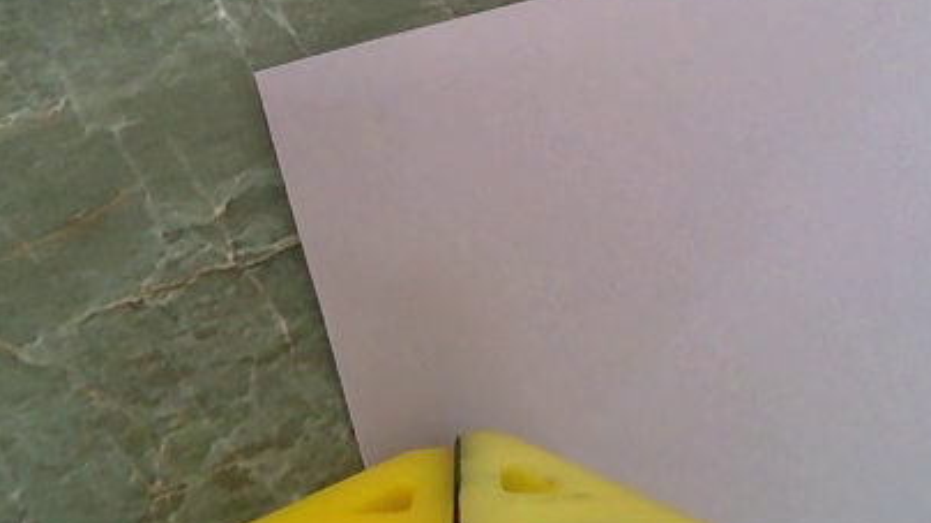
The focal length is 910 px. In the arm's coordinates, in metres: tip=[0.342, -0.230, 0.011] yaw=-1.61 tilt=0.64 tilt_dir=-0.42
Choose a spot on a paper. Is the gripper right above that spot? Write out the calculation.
Paper: at (729, 266)
Spot straight below the gripper: (468, 484)
Gap right in the image ≈ 0.030 m
Gap up in the image ≈ 0.022 m
Image right, in the arm's axes = (cos(yaw), sin(yaw)) = (cos(-1.61), sin(-1.61)) = (-0.039, -0.999)
Image up, in the arm's axes = (-sin(yaw), cos(yaw)) = (0.999, -0.039)
Move = gap right × image right + gap up × image up = 0.030 × (-0.039, -0.999) + 0.022 × (0.999, -0.039) = (0.021, -0.031) m
New position = tip + move = (0.342, -0.230) + (0.021, -0.031) = (0.363, -0.261) m
Distance to move = √(0.021² + (-0.031)²) = 0.037 m
Lined up (within 0.02 m)? 0.037 ≥ 0.02, so no
